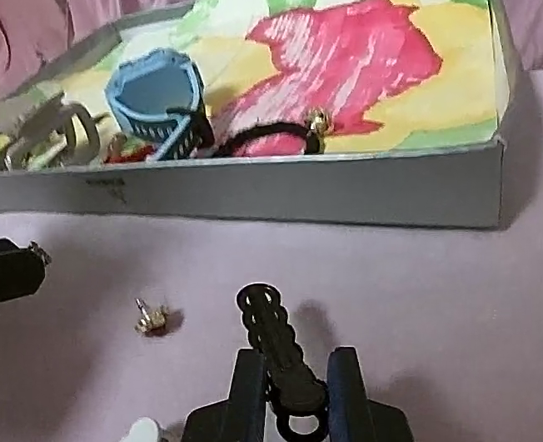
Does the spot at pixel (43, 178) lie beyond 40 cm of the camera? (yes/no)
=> No
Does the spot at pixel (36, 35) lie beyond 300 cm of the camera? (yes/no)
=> No
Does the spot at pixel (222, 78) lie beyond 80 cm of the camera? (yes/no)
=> No
